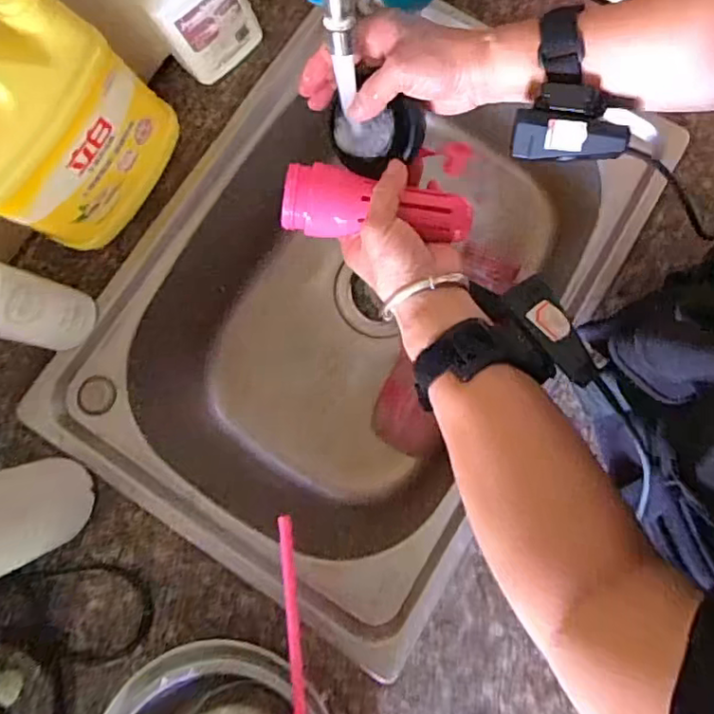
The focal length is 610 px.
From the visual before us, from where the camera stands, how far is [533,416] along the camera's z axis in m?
0.319

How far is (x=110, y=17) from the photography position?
491 millimetres

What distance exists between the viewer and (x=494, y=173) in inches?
27.23

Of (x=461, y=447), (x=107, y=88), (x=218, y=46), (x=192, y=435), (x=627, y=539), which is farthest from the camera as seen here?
(x=192, y=435)

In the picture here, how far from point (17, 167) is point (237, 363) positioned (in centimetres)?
36.3

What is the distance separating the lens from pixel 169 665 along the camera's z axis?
0.497 meters

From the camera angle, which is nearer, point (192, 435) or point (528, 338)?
point (528, 338)

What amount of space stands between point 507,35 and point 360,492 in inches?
19.27

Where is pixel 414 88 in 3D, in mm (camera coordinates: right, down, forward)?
(38, -175, 364)

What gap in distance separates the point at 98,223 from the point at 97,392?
147 millimetres

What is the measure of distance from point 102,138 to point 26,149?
0.190ft

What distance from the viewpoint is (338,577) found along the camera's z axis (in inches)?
21.68

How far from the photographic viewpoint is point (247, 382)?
0.732 meters

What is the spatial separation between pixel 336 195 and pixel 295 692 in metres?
0.343

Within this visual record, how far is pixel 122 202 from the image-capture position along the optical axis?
517 millimetres

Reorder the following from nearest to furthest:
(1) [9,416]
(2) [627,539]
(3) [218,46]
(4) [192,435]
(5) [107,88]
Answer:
(2) [627,539] < (5) [107,88] < (3) [218,46] < (1) [9,416] < (4) [192,435]

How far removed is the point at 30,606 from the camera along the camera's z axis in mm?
544

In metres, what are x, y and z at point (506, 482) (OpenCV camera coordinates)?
(0.074, 0.056, 0.303)

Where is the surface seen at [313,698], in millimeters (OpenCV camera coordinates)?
(-25, 234, 508)

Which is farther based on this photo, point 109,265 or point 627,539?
point 109,265

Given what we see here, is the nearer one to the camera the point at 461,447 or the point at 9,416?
the point at 461,447

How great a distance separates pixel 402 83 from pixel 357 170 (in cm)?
7.3

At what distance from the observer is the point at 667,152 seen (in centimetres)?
51.3
